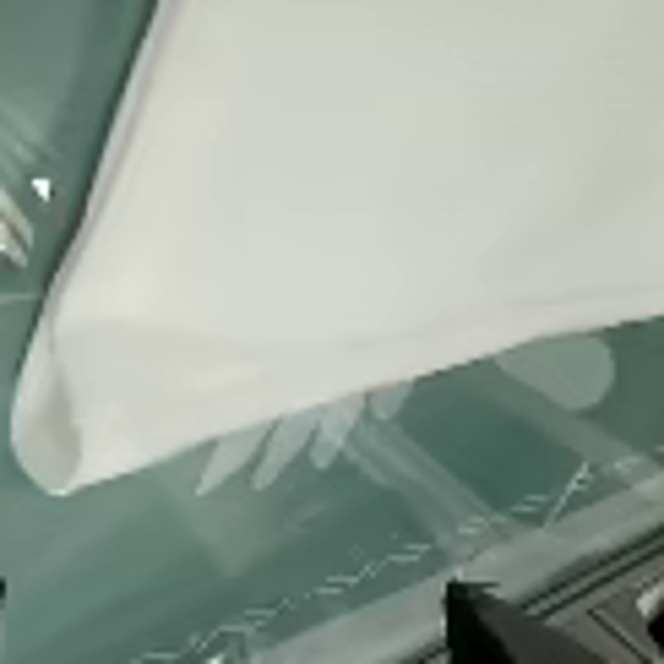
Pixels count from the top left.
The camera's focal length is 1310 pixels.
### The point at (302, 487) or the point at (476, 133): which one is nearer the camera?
The point at (476, 133).

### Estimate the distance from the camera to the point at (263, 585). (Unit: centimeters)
32.5 centimeters.

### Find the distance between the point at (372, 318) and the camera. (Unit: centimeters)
28.0 centimeters.

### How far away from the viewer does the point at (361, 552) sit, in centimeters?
35.8 centimeters.

